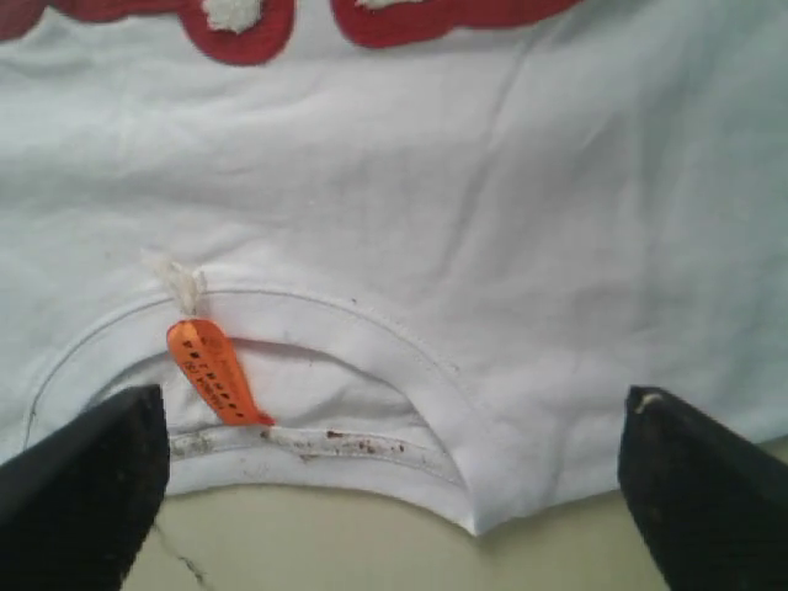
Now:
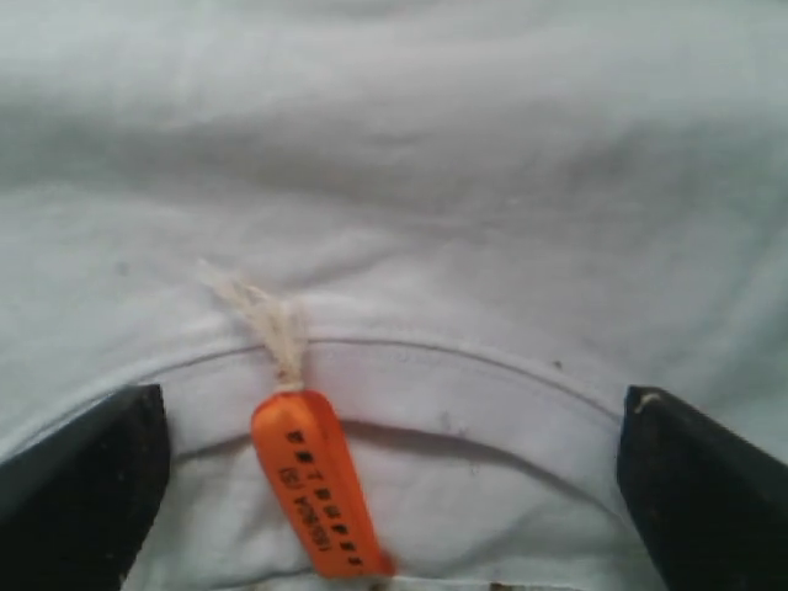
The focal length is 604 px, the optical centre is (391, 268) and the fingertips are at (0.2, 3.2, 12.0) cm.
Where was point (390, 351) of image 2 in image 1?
[253, 296]
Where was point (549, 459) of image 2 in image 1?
[350, 357]
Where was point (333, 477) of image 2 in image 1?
[215, 366]
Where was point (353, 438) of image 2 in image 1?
[239, 348]
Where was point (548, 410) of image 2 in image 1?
[349, 328]
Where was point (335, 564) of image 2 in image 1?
[229, 417]
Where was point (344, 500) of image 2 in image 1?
[224, 379]
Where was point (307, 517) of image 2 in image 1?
[205, 389]
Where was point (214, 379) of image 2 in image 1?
[162, 315]
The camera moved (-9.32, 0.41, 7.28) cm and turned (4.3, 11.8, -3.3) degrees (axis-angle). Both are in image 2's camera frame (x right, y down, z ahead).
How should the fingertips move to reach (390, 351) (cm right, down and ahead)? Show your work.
Same point in image 1: (253, 296)
Lens distortion: small
With the camera's turn undone = (253, 296) rotated by (-4.3, -11.8, 3.3) degrees = (109, 333)
Parallax in x = 109 - 390 = -281 px
Pixels from centre = 109 - 391 = -282 px
Depth = (focal length * move right - pixels from centre * move ahead) / parallax = (604 * (-9.32) - (-282) * 7.28) / (-281) = (-5629.28 - (-2052.96)) / (-281) = -3576.32 / (-281) = 12.7 cm
Right of the camera = (x - centre x) * depth / focal length = (390 - 391) * 12.7 / 604 = 0.0 cm
Down from the camera = (y - centre y) * depth / focal length = (351 - 268) * 12.7 / 604 = 1.7 cm
From the fingertips = (right, down, depth) - fingertips = (0.0, 1.7, 12.7) - (0.2, 3.2, 12.0) = (-0.2, -1.5, 0.7) cm
Would the fingertips close on that exact spot? maybe
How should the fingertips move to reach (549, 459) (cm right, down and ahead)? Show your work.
Same point in image 1: (350, 357)
Lens distortion: small
With the camera's turn undone = (350, 357) rotated by (-4.3, -11.8, 3.3) degrees = (213, 402)
Parallax in x = 213 - 549 = -336 px
Pixels from centre = 213 - 391 = -178 px
Depth = (focal length * move right - pixels from centre * move ahead) / parallax = (604 * (-9.32) - (-178) * 7.28) / (-336) = (-5629.28 - (-1295.84)) / (-336) = -4333.44 / (-336) = 12.9 cm
Right of the camera = (x - centre x) * depth / focal length = (549 - 391) * 12.9 / 604 = 3.4 cm
Down from the camera = (y - centre y) * depth / focal length = (459 - 268) * 12.9 / 604 = 4.1 cm
From the fingertips = (right, down, depth) - fingertips = (3.4, 4.1, 12.9) - (0.2, 3.2, 12.0) = (3.2, 0.9, 0.9) cm
Would the fingertips close on that exact spot? maybe
